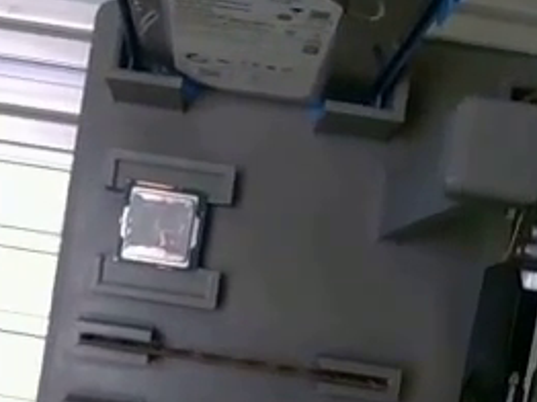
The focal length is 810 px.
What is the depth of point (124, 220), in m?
0.359
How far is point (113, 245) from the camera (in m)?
0.367
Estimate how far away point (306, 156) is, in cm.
36.9
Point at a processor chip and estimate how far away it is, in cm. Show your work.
Location: (160, 218)
Endpoints: (155, 265), (166, 186)
Size in the image = √((166 - 155)² + (265 - 186)²) = 80 px
Real size ≈ 3.5 cm
Depth = focal length × real size / size in the image = 810 × 3.5 / 80 = 35.4 cm
